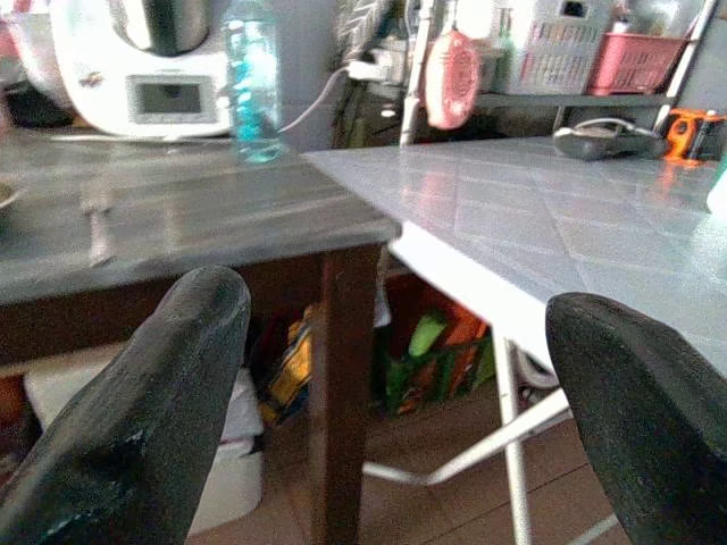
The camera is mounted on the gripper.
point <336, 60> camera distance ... 936 millimeters
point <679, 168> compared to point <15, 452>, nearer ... Point <679, 168>
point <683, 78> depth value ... 1067 millimeters
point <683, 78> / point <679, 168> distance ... 442 millimeters
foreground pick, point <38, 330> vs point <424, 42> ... Point <38, 330>
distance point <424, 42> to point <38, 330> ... 661 millimeters
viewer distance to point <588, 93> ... 999 millimeters
